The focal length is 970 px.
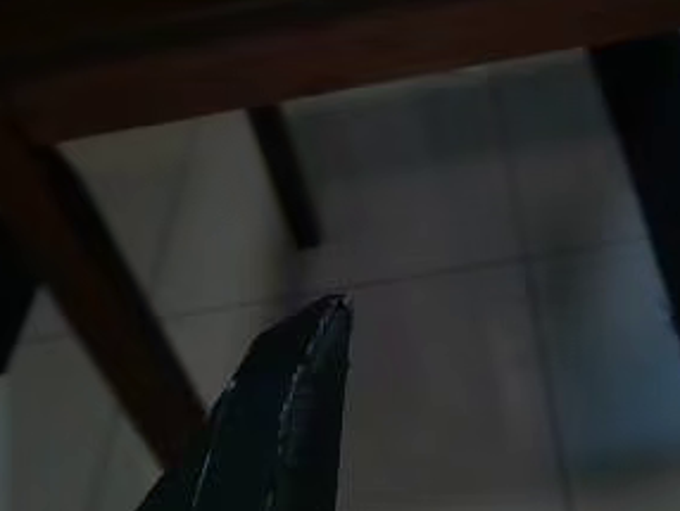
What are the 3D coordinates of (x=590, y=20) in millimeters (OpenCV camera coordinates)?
(134, -126, 505)

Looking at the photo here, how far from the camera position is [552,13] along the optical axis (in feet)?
1.650

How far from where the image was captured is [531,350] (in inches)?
45.21

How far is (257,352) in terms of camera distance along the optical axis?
97 mm

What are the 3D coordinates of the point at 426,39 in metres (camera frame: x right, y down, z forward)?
(0.047, -0.117, 0.519)

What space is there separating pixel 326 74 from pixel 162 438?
1.151 ft

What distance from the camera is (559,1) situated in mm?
496

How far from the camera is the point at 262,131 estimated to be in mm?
1284

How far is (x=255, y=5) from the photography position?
0.515 m

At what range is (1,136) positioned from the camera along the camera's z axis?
57.7 centimetres

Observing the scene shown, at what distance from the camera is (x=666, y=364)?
3.546ft

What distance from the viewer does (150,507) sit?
0.079 m

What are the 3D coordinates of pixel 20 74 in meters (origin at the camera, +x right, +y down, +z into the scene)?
(-0.171, -0.099, 0.548)
